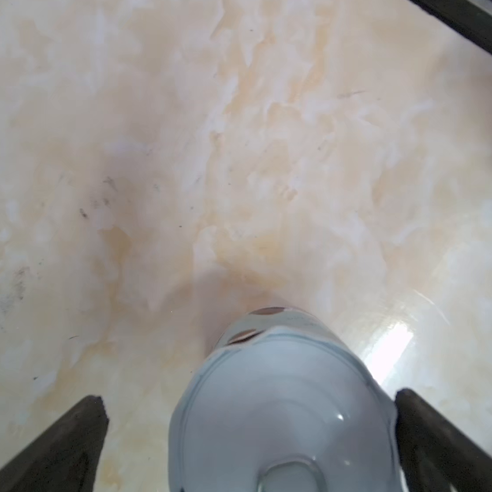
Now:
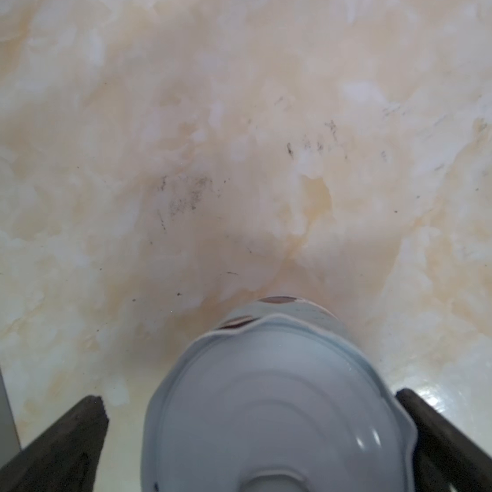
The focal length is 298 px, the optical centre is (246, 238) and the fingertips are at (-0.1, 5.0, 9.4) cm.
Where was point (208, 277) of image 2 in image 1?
[55, 351]
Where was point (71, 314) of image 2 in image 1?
out of view
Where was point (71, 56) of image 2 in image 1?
out of view
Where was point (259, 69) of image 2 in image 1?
[35, 159]
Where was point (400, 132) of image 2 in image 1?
[162, 165]
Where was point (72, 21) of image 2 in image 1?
out of view
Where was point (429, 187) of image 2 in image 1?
[197, 197]
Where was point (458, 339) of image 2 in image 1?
[258, 301]
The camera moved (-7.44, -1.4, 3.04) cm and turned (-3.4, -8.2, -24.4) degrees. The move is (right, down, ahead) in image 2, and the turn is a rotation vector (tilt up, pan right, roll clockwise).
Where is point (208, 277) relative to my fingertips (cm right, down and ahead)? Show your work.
In image 1: (55, 351)
Lens distortion: small
With the camera's turn undone = (55, 351) rotated by (3.4, 8.2, 24.4) degrees = (89, 252)
Shift in x = 89 - 208 = -119 px
Pixels from centre = 89 - 246 = -157 px
Depth = (focal length · move right - pixels from centre · move ahead) / shift = (298 · (-7.44) - (-157) · 3.04) / (-119) = (-2217.12 - (-477.28)) / (-119) = -1739.84 / (-119) = 14.6 cm
Right of the camera = (x - centre x) · depth / focal length = (208 - 246) · 14.6 / 298 = -1.9 cm
Down from the camera = (y - centre y) · depth / focal length = (277 - 238) · 14.6 / 298 = 1.9 cm
From the fingertips = (right, down, depth) - fingertips = (-1.9, 1.9, 14.6) - (-0.1, 5.0, 9.4) = (-1.8, -3.1, 5.2) cm
Would closing now pinch that exact spot? no
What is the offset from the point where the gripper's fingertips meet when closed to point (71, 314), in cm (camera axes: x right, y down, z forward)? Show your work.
In image 1: out of view, so can't triangulate
Estimated depth ≈ 16.0 cm
Right of the camera ≈ -9.4 cm
Down from the camera ≈ 3.9 cm
From the fingertips = (right, down, depth) - fingertips = (-9.4, 3.9, 16.0) - (-0.1, 5.0, 9.4) = (-9.3, -1.1, 6.6) cm
Would closing now pinch that exact spot? no
